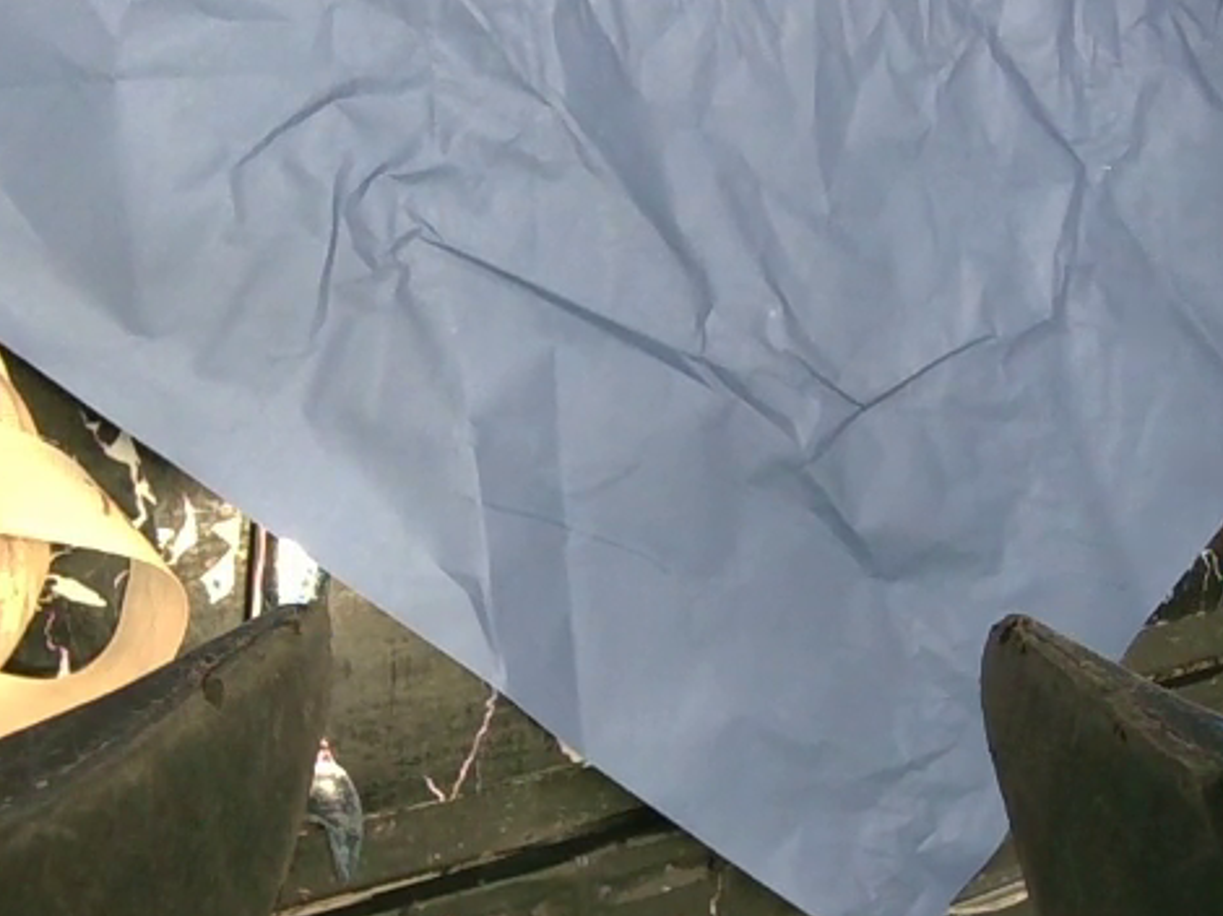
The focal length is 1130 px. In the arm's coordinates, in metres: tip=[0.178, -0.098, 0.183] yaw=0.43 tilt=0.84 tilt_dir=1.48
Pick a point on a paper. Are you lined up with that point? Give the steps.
Paper: at (732, 251)
Spot straight below the gripper: (351, 466)
Gap right in the image ≈ 0.113 m
Gap up in the image ≈ 0.057 m
Image right, in the arm's axes = (cos(yaw), sin(yaw)) = (cos(0.43), sin(0.43)) = (0.909, 0.417)
Image up, in the arm's axes = (-sin(yaw), cos(yaw)) = (-0.417, 0.909)
Move = gap right × image right + gap up × image up = 0.113 × (0.909, 0.417) + 0.057 × (-0.417, 0.909) = (0.079, 0.099) m
Target = tip + move = (0.178, -0.098) + (0.079, 0.099) = (0.257, 0.001) m
Length of the move = √(0.079² + 0.099²) = 0.127 m
Lined up (within 0.02 m)? 0.127 ≥ 0.02, so no
